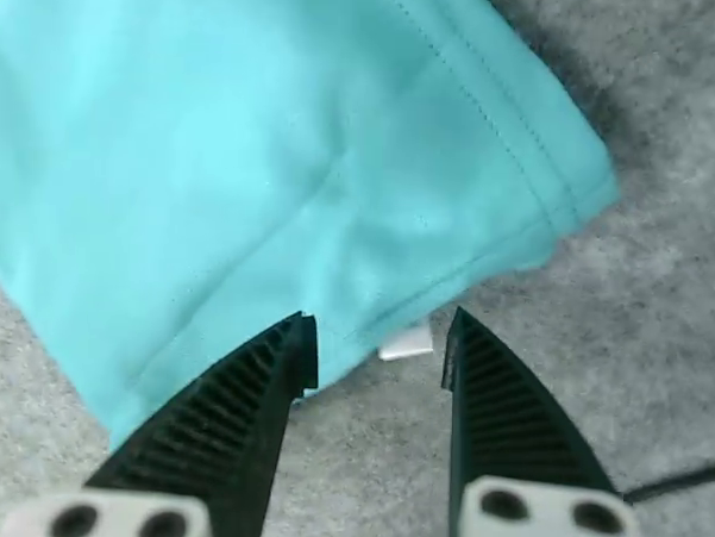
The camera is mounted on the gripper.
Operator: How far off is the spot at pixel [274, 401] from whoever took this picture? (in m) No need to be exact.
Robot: 0.11 metres
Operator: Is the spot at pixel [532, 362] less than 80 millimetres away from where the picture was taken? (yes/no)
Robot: no
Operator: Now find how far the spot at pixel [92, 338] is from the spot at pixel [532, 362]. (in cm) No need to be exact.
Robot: 17 centimetres
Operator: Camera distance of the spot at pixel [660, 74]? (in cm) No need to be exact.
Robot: 12 centimetres
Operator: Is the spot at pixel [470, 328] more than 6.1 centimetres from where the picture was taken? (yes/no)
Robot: yes
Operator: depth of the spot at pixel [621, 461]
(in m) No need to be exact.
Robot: 0.17 metres
